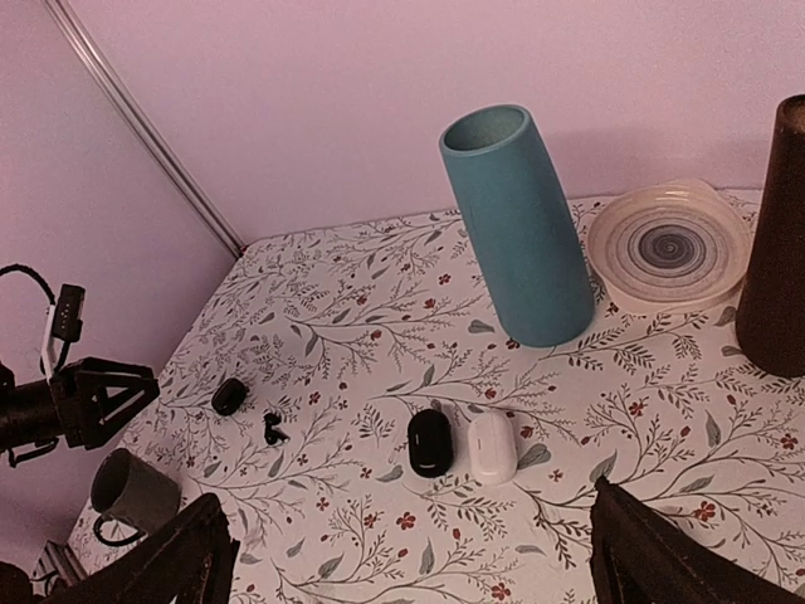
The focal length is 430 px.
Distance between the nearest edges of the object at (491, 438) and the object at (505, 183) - 7.4 cm
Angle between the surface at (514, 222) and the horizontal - 87 deg
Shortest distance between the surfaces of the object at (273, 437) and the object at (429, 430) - 16.6 cm
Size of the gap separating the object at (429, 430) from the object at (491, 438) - 1.7 cm
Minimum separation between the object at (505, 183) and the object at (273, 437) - 26.7 cm
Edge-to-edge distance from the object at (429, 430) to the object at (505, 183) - 9.8 cm
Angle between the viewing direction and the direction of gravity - 51 deg
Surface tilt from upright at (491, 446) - 85 deg
